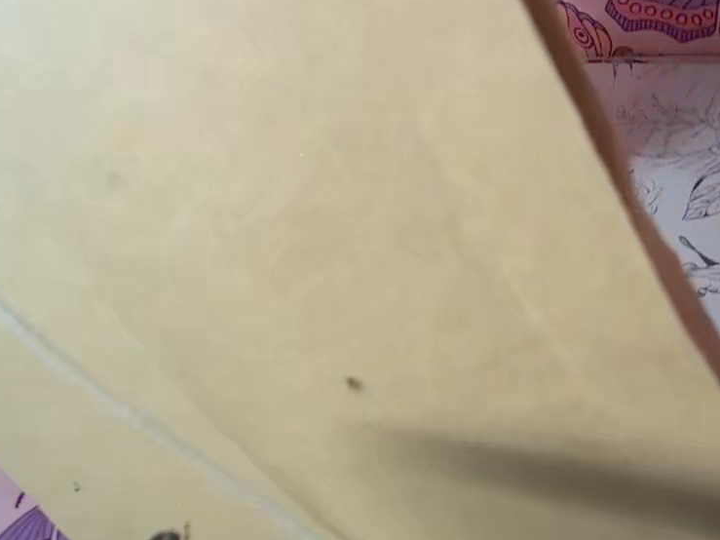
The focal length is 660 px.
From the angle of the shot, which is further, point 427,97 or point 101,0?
point 101,0

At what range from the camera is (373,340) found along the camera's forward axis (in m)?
0.114

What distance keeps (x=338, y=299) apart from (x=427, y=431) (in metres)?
0.029

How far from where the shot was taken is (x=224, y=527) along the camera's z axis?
196 mm

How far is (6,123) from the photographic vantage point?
13.9 cm

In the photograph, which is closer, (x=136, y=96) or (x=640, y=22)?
(x=136, y=96)

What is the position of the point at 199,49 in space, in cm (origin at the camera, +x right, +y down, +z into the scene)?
(-2.1, -2.9, 9.4)

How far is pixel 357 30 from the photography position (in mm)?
76

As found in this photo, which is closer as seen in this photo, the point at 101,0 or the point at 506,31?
the point at 506,31

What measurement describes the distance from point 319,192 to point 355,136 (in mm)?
14

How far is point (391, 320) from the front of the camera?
108mm

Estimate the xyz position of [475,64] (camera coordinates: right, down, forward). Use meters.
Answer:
(0.013, -0.021, 0.070)

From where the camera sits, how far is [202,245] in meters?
0.124

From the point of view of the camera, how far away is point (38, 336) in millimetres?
191

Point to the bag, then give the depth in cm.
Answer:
(160, 127), 11.0 cm

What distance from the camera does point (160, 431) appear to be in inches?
7.22

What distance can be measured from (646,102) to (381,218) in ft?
1.903

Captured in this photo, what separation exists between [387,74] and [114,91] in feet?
0.177
